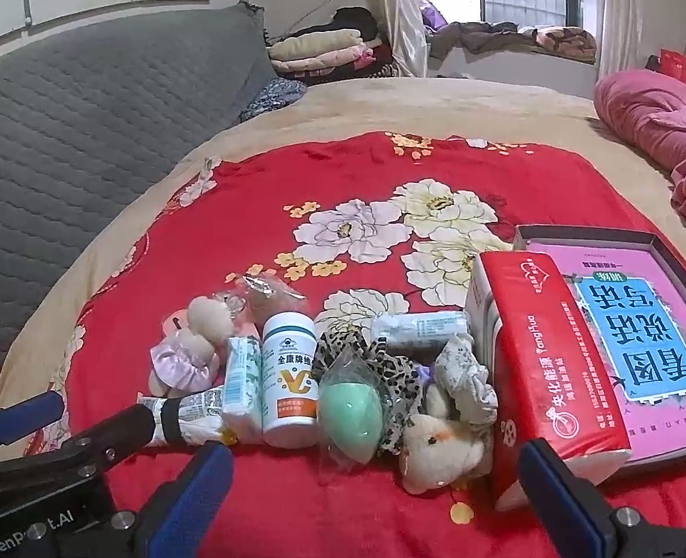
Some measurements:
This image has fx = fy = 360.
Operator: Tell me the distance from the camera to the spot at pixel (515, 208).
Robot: 487 mm
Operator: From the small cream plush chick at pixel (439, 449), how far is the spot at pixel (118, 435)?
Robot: 182 mm
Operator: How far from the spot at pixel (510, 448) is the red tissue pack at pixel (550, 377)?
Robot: 48 mm
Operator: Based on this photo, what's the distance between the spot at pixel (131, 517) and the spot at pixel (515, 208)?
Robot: 553 mm
